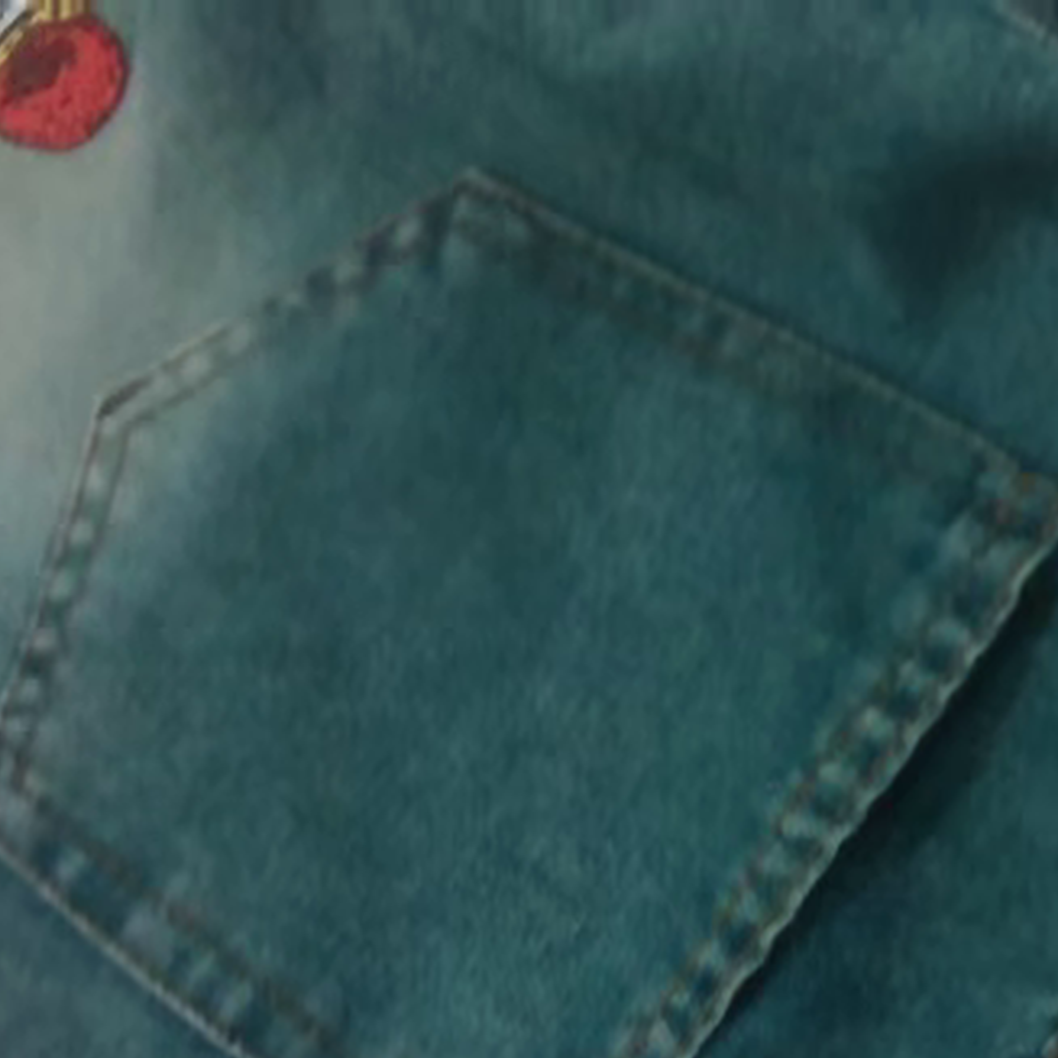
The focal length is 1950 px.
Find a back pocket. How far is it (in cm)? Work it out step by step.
Pixel: (506, 606)
Opposite edges: (205, 1034), (701, 291)
Apparent span = √((701 − 205)² + (1034 − 291)²) = 893 px
Physical span ≈ 12.0 cm
Distance = focal length × physical span ÷ apparent span = 1950 × 12.0 ÷ 893 = 26.2 cm
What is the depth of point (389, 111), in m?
0.29
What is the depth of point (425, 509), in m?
0.27
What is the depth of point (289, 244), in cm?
29.1
